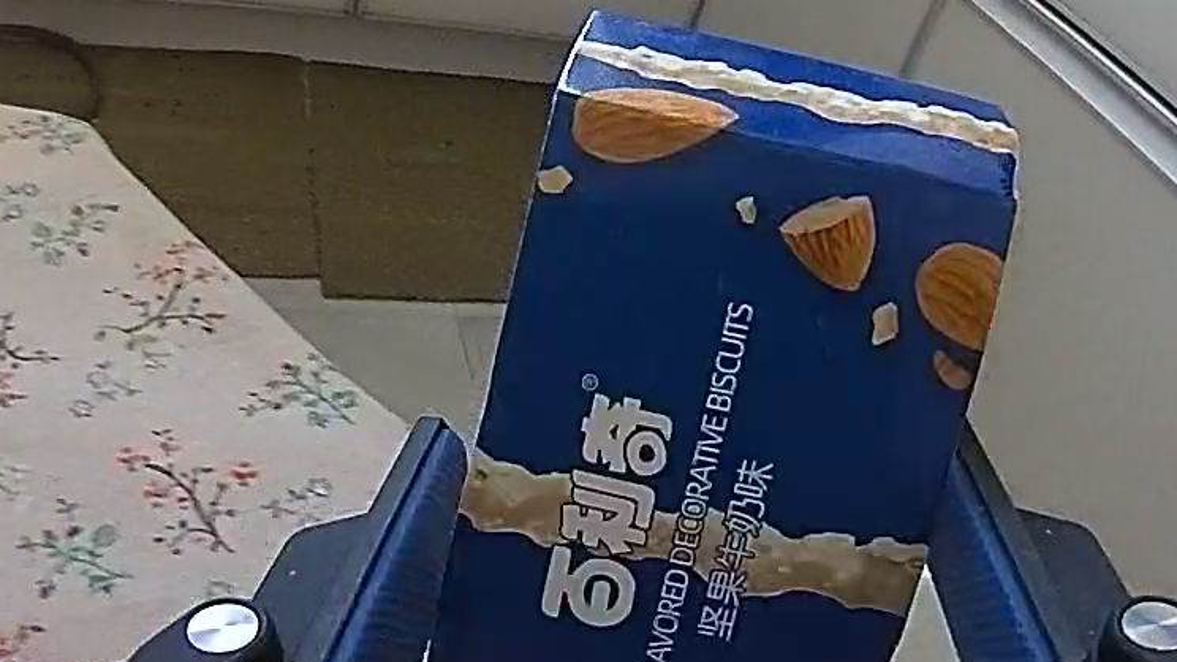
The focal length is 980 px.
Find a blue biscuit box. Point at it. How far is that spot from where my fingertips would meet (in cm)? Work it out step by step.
Where the fingertips would meet: at (693, 454), depth ≈ 13.1 cm
Blue biscuit box: at (742, 428), depth ≈ 10.7 cm
Ahead = object depth - fingertip depth = 10.7 - 13.1 = -2.4 cm
Right of the fingertips ≈ 0.6 cm
Down from the fingertips ≈ -0.9 cm
Straight-line distance = sqrt(ahead^2 + right^2 + down^2) = sqrt((-2.4)^2 + 0.6^2 + (-0.9)^2) = 2.6 cm
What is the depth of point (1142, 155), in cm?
59.4
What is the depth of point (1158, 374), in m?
0.572
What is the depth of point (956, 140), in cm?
11.5
